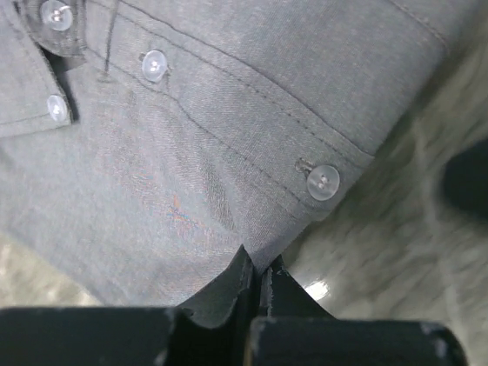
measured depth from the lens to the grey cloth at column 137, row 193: 17.6 cm.
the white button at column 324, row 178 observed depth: 12.3 cm.
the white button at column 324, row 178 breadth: 1.2 cm.
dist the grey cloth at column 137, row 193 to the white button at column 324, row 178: 10.4 cm.
